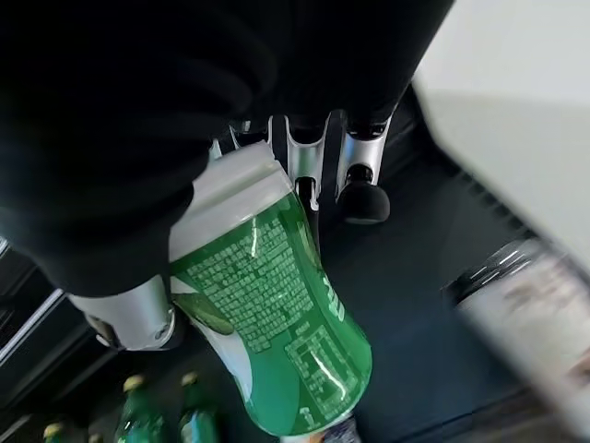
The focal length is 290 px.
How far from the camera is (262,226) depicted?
9.2 centimetres

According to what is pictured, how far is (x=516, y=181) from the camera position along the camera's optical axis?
0.958 feet

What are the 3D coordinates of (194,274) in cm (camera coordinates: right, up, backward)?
(-2.6, -1.2, -8.9)

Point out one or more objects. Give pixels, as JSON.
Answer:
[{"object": "green plastic bottle", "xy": [272, 328]}]

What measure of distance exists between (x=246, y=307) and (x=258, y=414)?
0.05m

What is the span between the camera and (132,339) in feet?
0.27

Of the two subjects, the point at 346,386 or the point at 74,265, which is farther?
the point at 346,386

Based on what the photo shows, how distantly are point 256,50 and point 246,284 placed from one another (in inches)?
2.54

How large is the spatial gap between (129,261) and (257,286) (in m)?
0.04

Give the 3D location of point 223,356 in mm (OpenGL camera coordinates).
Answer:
(-21, -46, -111)

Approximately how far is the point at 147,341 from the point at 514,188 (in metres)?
0.35

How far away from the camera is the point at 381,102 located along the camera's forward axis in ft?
0.23

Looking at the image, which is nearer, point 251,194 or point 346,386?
point 251,194

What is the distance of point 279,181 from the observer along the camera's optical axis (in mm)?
99

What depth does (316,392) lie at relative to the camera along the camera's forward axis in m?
0.11

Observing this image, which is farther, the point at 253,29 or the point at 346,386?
the point at 346,386

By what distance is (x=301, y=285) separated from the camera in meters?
0.10

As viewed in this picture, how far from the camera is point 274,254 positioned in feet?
0.31
